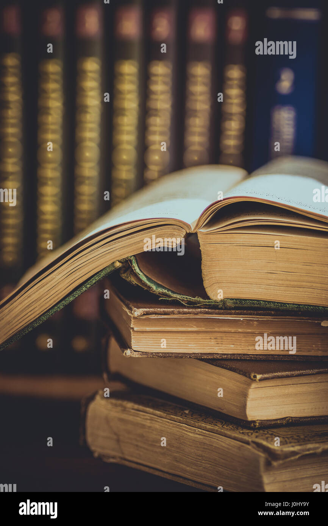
depth of the book spine located at [51, 134] ... 52.3 cm.
the surface at [116, 429] observed depth ... 42.8 cm.
straight-line distance the surface at [46, 192] to the book spine located at [51, 134] ... 4.4 cm.
camera depth of the surface at [130, 2] ... 51.4 cm.
the surface at [46, 192] depth estimate ... 52.6 cm.
true distance the surface at [130, 2] to the surface at [116, 429] ... 31.0 cm.
